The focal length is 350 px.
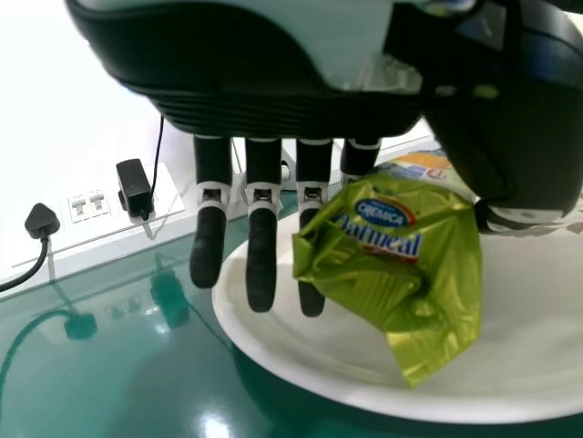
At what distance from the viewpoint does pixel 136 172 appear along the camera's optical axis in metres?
0.36

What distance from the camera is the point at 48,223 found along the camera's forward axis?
0.33 meters

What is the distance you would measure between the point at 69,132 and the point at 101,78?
8.9cm

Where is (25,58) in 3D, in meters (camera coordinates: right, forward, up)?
(-0.375, 0.367, 0.207)

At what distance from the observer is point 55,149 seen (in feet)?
1.31

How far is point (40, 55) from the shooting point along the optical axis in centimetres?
37.8

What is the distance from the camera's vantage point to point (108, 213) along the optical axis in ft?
1.23

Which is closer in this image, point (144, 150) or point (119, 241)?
point (119, 241)

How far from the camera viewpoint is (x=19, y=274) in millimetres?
303

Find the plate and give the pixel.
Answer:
(364, 401)

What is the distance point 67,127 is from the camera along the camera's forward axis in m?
0.41

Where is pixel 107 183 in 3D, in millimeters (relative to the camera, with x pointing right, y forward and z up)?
(-238, 397, 31)

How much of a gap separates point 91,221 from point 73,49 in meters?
0.26

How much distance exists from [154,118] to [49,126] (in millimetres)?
151

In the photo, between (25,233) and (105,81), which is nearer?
(25,233)

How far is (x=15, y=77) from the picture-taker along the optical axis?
36.2cm

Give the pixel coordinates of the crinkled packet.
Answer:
(393,264)

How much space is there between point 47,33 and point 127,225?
1.022ft

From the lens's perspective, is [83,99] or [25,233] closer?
[25,233]
